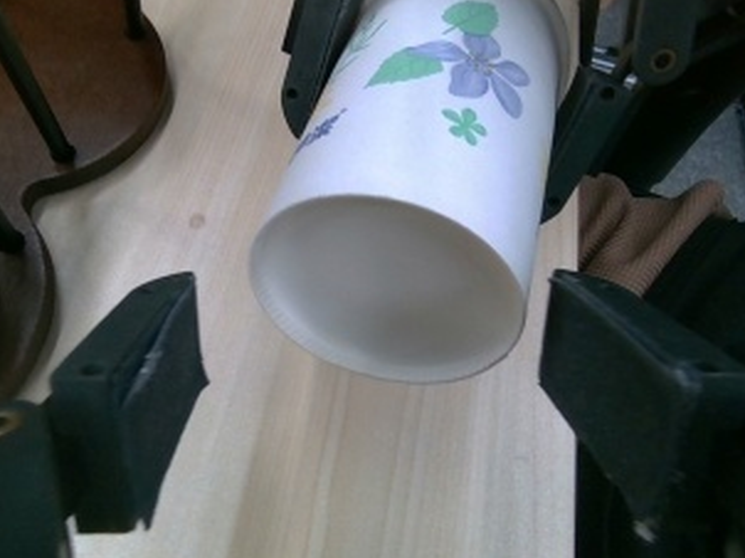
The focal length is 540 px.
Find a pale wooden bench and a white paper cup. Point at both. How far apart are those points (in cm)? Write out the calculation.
Pale wooden bench: at (218, 161), depth ≈ 21.0 cm
White paper cup: at (415, 208), depth ≈ 8.6 cm
Difference in the image plane ≈ 6.4 cm
Depth difference = 21.0 - 8.6 = 12.4 cm
Straight-line distance = √(difference in the image plane² + depth difference²) = √(6.4² + 12.4²) = 14.0 cm
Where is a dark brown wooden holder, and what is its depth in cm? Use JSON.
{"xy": [82, 60], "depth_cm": 20.7}
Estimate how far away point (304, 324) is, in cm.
11.9
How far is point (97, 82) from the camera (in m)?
0.204
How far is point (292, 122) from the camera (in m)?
0.138
